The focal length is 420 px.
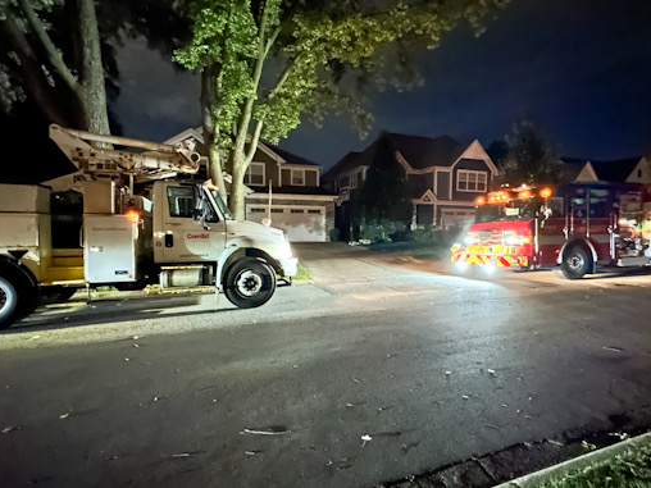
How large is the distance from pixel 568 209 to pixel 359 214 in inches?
670

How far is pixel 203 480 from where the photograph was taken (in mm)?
2933

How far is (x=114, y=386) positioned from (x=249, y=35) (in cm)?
944

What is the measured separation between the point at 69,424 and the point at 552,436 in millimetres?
4167

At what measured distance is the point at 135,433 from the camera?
364cm

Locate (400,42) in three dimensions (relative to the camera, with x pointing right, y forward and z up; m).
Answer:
(2.46, 13.57, 6.55)

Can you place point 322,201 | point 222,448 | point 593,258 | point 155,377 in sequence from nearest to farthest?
point 222,448 → point 155,377 → point 593,258 → point 322,201

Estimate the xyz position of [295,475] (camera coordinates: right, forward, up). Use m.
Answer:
(-0.21, 2.96, -1.62)

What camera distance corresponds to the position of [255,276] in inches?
343

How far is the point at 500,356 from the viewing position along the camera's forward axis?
17.6 ft

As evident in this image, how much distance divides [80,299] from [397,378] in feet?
24.9

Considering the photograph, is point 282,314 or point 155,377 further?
point 282,314

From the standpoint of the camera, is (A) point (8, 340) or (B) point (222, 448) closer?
(B) point (222, 448)

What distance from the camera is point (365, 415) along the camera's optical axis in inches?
151

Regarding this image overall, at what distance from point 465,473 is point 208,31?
433 inches

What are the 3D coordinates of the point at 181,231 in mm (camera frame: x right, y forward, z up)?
(-2856, 8552, 256)

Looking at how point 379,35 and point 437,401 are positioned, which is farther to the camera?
point 379,35

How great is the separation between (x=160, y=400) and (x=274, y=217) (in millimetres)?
24202

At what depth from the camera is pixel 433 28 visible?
1256cm

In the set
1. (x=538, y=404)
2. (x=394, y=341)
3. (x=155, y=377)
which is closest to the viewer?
(x=538, y=404)

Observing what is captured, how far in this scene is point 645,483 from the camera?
2.62 m

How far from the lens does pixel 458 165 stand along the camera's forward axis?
106 ft

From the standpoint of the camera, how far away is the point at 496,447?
3242 mm
